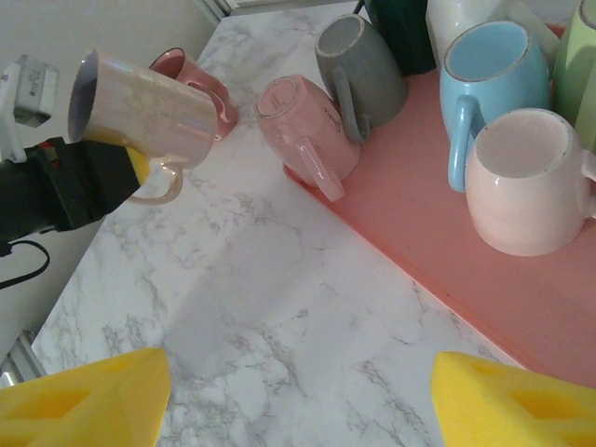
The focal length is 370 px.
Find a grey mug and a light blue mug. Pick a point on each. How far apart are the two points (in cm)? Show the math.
Grey mug: pixel (360, 74), depth ≈ 35.7 cm
Light blue mug: pixel (494, 72), depth ≈ 25.2 cm
Difference in the image plane ≈ 8.5 cm
Depth difference = 35.7 − 25.2 = 10.5 cm
Total distance = √(difference in the image plane² + depth difference²) = √(8.5² + 10.5²) = 13.5 cm
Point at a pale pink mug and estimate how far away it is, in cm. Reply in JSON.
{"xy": [299, 120], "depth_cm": 34.1}
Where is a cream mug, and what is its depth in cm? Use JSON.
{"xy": [531, 171], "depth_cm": 21.9}
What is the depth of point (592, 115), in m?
0.245
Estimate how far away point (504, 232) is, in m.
0.271
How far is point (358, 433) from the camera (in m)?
0.308
